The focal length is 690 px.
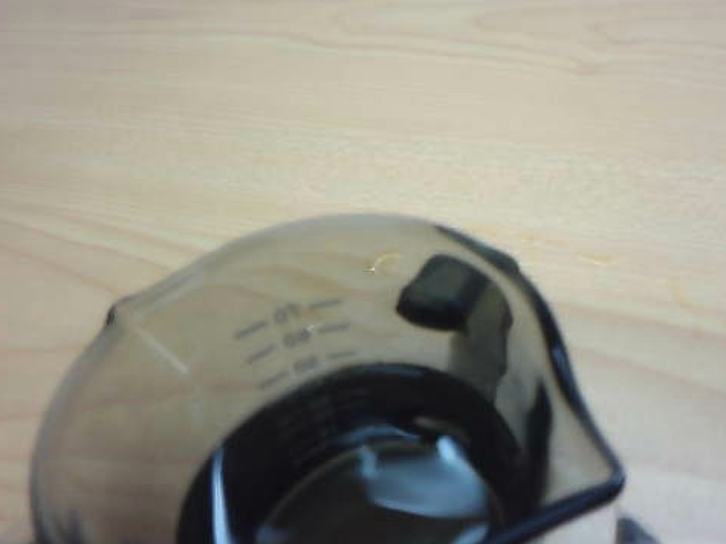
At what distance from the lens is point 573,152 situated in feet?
0.686

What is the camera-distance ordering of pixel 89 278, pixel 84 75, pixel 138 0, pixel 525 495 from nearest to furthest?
pixel 525 495
pixel 89 278
pixel 84 75
pixel 138 0

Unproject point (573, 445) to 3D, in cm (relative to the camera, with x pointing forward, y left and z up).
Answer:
(13.6, -4.2, -3.4)

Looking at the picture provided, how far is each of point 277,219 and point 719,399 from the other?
0.427 feet

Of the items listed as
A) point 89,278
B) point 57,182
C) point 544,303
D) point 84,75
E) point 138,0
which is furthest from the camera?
point 138,0

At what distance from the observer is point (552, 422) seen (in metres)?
0.140

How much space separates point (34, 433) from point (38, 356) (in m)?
0.026

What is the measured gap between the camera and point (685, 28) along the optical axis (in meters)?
0.252

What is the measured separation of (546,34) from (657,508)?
201 millimetres

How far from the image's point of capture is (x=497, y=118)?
9.11 inches

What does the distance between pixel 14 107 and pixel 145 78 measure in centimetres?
5.6

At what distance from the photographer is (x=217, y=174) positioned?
23.7 centimetres

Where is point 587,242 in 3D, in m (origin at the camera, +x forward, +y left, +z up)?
(0.178, -0.059, 0.008)

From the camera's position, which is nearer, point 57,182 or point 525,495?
point 525,495

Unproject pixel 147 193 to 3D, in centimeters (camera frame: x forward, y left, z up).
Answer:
(23.6, 7.1, 2.6)

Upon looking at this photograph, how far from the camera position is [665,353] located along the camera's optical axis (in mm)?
148

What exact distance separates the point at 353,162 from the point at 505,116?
0.176 feet

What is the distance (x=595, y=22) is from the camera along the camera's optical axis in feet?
0.886

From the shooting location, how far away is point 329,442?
0.141 metres

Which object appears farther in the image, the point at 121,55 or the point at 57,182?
the point at 121,55

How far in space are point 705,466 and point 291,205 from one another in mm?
136

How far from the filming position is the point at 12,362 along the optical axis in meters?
0.187

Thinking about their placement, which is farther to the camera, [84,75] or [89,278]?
[84,75]
